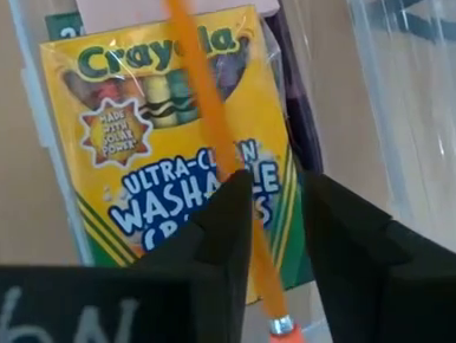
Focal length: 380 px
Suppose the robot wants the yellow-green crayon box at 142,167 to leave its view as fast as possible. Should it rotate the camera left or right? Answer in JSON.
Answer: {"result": "right"}
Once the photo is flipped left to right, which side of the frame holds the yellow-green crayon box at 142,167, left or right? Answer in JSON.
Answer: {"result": "right"}
